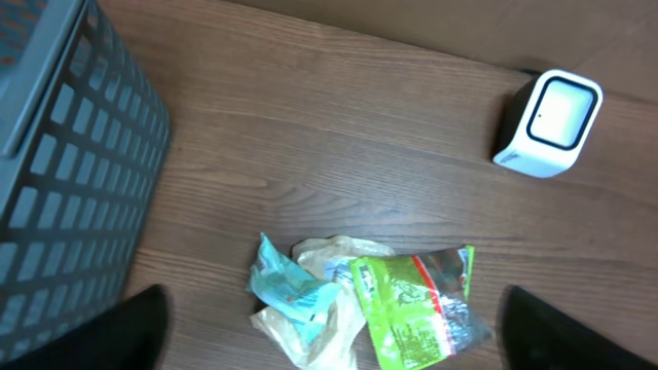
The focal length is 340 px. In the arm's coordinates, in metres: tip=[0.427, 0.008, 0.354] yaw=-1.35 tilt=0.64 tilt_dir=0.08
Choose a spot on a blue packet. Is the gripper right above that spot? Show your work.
Blue packet: at (298, 294)
Going straight down, the gripper lands at: (302, 260)
Gap right in the image ≈ -0.004 m
Gap up in the image ≈ -0.036 m
Image right, in the arm's axes = (cos(yaw), sin(yaw)) = (cos(-1.35), sin(-1.35)) = (0.219, -0.976)
Image up, in the arm's axes = (-sin(yaw), cos(yaw)) = (0.976, 0.219)
Move = gap right × image right + gap up × image up = -0.004 × (0.219, -0.976) + (-0.036) × (0.976, 0.219) = (-0.036, -0.004) m
New position = tip + move = (0.427, 0.008) + (-0.036, -0.004) = (0.391, 0.004) m
Distance to move = √((-0.036)² + (-0.004)²) = 0.036 m
Lined up (within 0.02 m)? 0.036 ≥ 0.02, so no
